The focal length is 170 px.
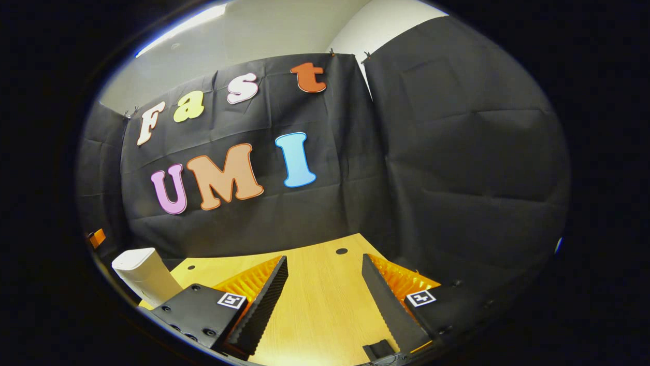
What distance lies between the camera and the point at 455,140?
1.694 ft

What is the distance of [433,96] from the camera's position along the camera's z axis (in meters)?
0.551

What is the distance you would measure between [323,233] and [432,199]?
592 mm

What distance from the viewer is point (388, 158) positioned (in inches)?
38.27

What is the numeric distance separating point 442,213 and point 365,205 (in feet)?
1.399

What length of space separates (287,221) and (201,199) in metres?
0.502

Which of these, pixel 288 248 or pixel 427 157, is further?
pixel 288 248

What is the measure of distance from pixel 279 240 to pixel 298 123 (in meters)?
0.723

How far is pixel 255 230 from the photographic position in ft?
2.636

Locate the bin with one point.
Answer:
[143, 275]

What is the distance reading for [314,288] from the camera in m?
0.466

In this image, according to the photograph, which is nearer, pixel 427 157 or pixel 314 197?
pixel 427 157

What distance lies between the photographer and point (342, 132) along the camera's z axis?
3.032ft

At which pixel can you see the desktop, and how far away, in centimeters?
[325, 311], 34.2 centimeters

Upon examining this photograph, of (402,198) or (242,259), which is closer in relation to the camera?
(242,259)

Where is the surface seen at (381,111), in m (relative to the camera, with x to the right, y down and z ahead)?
(0.352, -0.506, 0.937)

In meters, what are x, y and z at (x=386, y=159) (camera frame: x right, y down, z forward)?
(0.371, -0.164, 0.978)

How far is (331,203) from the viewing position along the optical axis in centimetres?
88.8

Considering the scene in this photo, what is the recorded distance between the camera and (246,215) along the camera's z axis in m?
0.796
